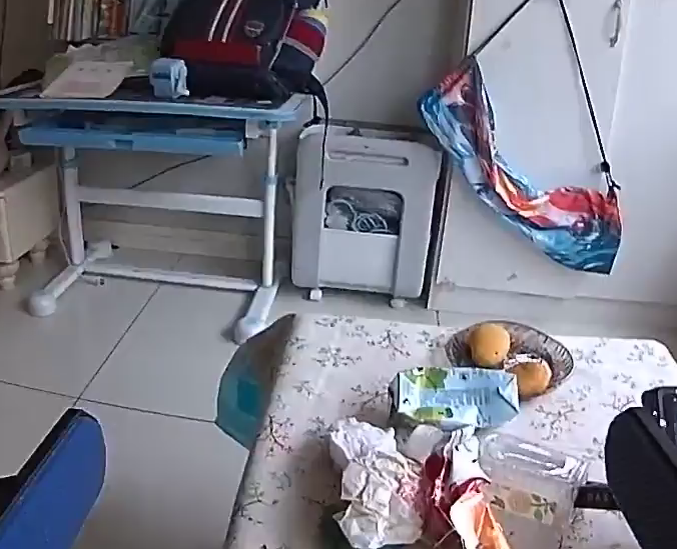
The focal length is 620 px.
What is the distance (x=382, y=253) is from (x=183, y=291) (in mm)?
620

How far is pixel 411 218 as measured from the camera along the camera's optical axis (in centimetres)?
159.9

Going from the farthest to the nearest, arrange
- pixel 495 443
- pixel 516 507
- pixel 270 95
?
pixel 270 95 → pixel 495 443 → pixel 516 507

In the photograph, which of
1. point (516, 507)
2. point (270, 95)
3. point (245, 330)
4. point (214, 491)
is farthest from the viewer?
point (245, 330)

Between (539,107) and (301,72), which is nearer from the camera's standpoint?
(301,72)

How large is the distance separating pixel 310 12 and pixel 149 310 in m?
0.92

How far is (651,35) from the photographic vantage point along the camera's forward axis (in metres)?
1.36

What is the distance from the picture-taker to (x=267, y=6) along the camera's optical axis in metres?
1.34

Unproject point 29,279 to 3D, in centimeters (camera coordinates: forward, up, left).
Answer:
(172.5, -2.4, 94.2)

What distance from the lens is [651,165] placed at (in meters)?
1.49

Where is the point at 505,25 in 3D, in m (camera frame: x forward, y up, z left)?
(1.388, 0.606, -0.407)

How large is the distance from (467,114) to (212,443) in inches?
38.23

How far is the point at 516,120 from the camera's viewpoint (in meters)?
1.48

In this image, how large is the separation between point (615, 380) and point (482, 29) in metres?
0.97

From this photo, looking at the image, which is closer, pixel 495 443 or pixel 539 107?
pixel 495 443

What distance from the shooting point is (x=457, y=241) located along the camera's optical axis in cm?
161.0

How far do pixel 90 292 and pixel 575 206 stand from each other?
1.39m

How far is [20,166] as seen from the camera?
5.375ft

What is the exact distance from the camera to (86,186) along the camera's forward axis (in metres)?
1.80

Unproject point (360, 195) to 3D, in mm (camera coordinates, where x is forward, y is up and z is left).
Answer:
(1586, 203, -55)

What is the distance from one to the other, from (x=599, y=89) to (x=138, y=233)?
142.4 cm

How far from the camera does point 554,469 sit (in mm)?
605

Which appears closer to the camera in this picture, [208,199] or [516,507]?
[516,507]
